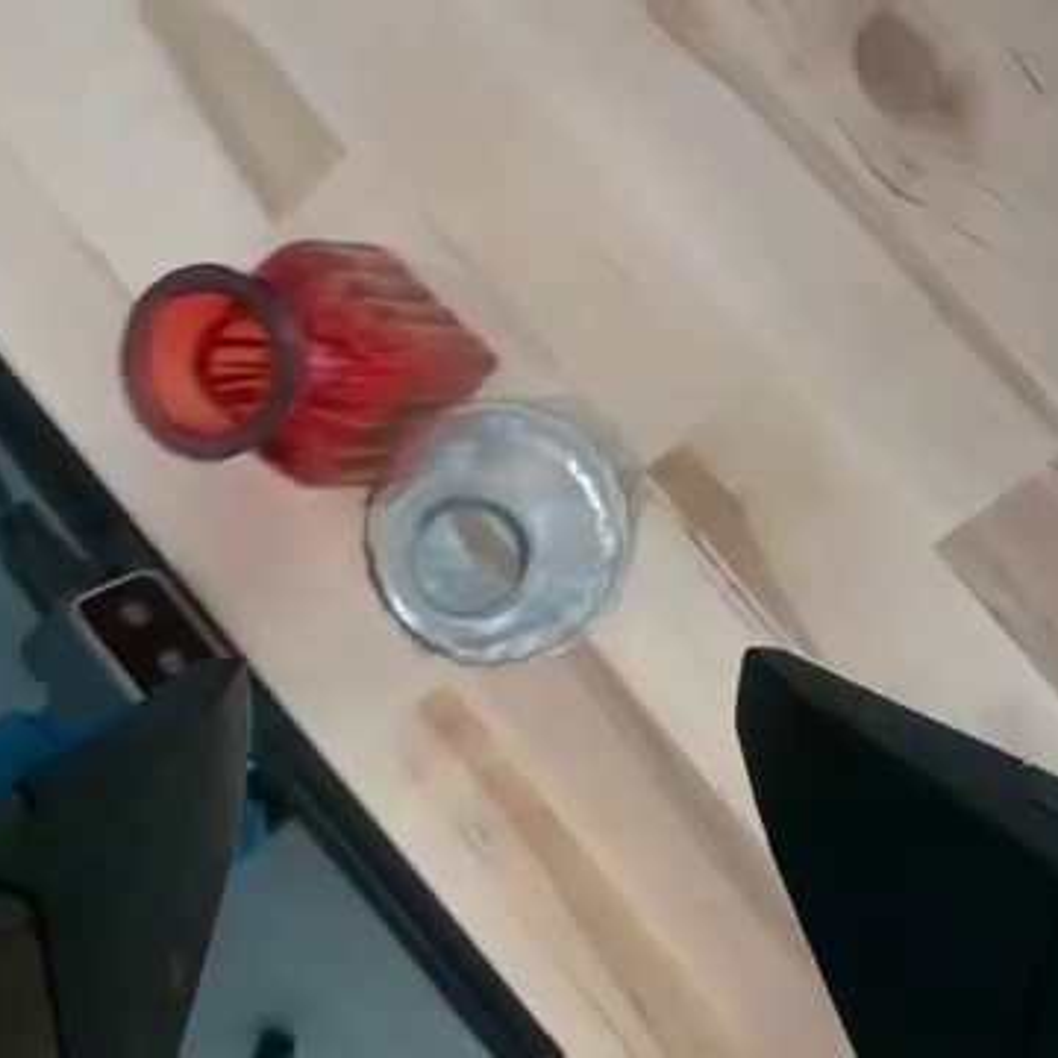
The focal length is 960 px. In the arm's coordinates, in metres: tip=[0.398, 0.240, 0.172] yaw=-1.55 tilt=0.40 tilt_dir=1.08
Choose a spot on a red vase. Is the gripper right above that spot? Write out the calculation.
Red vase: at (301, 362)
Spot straight below the gripper: (620, 544)
Gap right in the image: about -0.058 m
Gap up in the image: about 0.037 m
Image right, in the arm's axes = (cos(yaw), sin(yaw)) = (cos(-1.55), sin(-1.55)) = (0.021, -1.000)
Image up, in the arm's axes = (-sin(yaw), cos(yaw)) = (1.000, 0.021)
Move = gap right * image right + gap up * image up = -0.058 * (0.021, -1.000) + 0.037 * (1.000, 0.021) = (0.036, 0.059) m
New position = tip + move = (0.398, 0.240) + (0.036, 0.059) = (0.434, 0.299) m
Distance to move = sqrt(0.036^2 + 0.059^2) = 0.069 m
Lined up (within 0.02 m)? 0.069 >= 0.02, so no
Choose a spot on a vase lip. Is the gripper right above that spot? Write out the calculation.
Vase lip: at (207, 445)
Spot straight below the gripper: (620, 544)
Gap right in the image: about -0.074 m
Gap up in the image: about 0.022 m
Image right, in the arm's axes = (cos(yaw), sin(yaw)) = (cos(-1.55), sin(-1.55)) = (0.021, -1.000)
Image up, in the arm's axes = (-sin(yaw), cos(yaw)) = (1.000, 0.021)
Move = gap right * image right + gap up * image up = -0.074 * (0.021, -1.000) + 0.022 * (1.000, 0.021) = (0.020, 0.074) m
New position = tip + move = (0.398, 0.240) + (0.020, 0.074) = (0.418, 0.314) m
Distance to move = sqrt(0.020^2 + 0.074^2) = 0.077 m
Lined up (within 0.02 m)? 0.077 >= 0.02, so no
